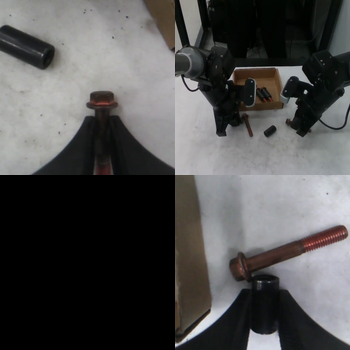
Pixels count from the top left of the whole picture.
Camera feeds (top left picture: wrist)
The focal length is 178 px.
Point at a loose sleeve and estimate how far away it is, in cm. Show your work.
Pixel: (23, 47)
Edge pixels: (18, 58), (29, 34)
Span in pixels = √((29 - 18)² + (58 - 34)²) = 26 px
True span ≈ 1.7 cm
Distance = focal length × true span / span in pixels = 178 × 1.7 / 26 = 11.6 cm
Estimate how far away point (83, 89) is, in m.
0.126
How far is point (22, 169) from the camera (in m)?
0.128
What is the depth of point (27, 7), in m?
0.128
